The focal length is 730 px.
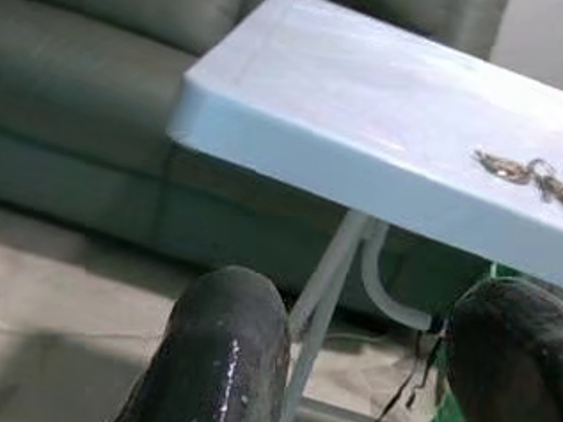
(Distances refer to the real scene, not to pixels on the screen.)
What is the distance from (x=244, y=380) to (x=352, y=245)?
76.1 centimetres

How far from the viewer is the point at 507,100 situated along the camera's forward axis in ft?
2.917

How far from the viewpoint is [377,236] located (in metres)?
0.967

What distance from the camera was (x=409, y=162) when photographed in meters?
0.503

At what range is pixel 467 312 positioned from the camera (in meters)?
0.099

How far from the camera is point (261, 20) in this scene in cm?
80.5

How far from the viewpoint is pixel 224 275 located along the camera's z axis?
0.098 m

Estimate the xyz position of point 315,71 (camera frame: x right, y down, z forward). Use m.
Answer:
(0.033, -0.127, 0.666)

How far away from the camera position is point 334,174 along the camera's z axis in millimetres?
495

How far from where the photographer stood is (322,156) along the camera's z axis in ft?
1.615

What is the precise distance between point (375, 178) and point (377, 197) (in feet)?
0.045

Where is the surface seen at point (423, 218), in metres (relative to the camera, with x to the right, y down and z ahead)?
(0.099, 0.006, 0.496)

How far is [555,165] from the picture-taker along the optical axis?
0.651m

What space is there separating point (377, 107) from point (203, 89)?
0.192 m

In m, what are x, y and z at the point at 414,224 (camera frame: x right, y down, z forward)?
(0.094, 0.009, 0.498)

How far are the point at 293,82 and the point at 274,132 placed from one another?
130 millimetres
